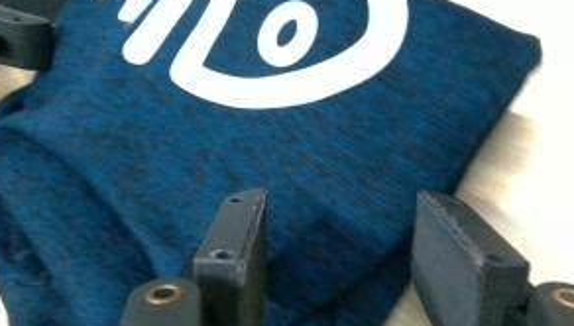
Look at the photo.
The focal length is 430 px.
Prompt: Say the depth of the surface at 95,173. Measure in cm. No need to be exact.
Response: ~16 cm

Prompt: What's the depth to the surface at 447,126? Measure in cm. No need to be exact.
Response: ~10 cm

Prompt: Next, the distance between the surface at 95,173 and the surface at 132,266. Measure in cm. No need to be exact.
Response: ~5 cm

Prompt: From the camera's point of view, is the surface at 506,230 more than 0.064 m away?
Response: Yes

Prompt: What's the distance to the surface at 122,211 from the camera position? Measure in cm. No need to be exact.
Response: ~14 cm

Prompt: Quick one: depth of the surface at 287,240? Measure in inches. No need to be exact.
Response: ~4 in

